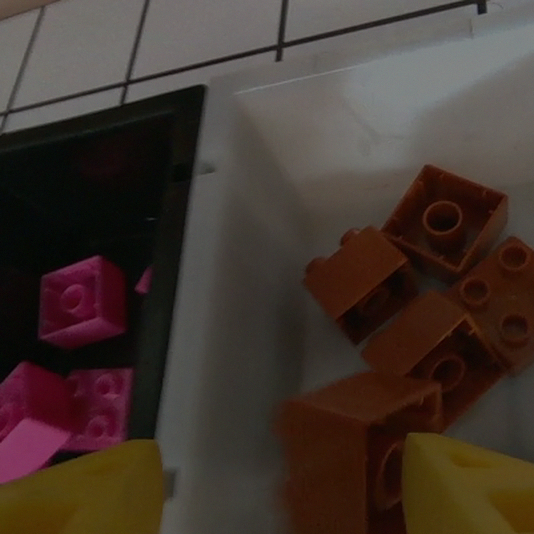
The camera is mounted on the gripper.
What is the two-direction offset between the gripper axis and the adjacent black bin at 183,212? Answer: About 2.8 centimeters to the left and 1.9 centimeters up.
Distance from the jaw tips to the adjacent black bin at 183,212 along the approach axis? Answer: Around 7.9 centimeters to go.
